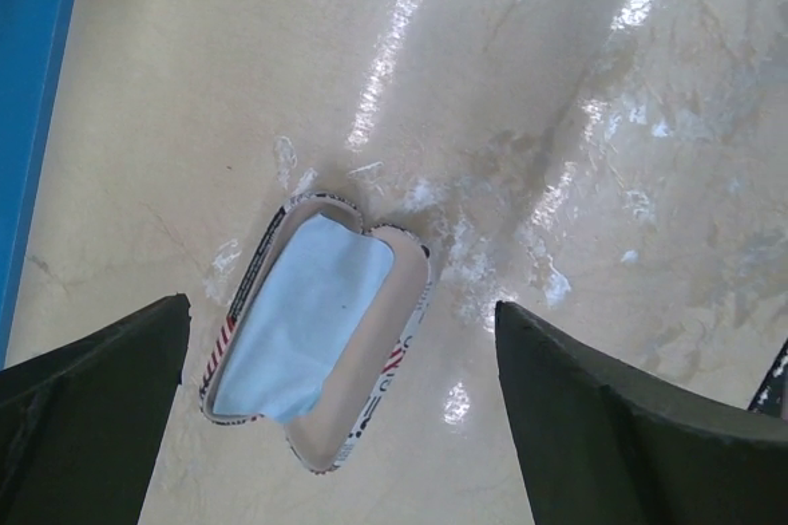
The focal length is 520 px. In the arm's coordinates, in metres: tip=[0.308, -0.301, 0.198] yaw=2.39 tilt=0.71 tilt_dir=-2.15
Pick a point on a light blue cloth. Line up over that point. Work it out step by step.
Light blue cloth: at (325, 279)
Where the gripper would land: (390, 226)
Error right in the picture ≈ -0.038 m
Error up in the picture ≈ -0.033 m
Picture right, in the arm's axes = (cos(yaw), sin(yaw)) = (cos(2.39), sin(2.39)) = (-0.731, 0.683)
Picture up, in the arm's axes = (-sin(yaw), cos(yaw)) = (-0.683, -0.731)
Move = error right · picture right + error up · picture up = -0.038 · (-0.731, 0.683) + (-0.033) · (-0.683, -0.731) = (0.050, -0.002) m
New position = tip + move = (0.308, -0.301) + (0.050, -0.002) = (0.358, -0.303) m
Distance to move = √(0.050² + (-0.002)²) = 0.050 m
Lined up to begin with (within 0.02 m)? 0.050 ≥ 0.02, so no
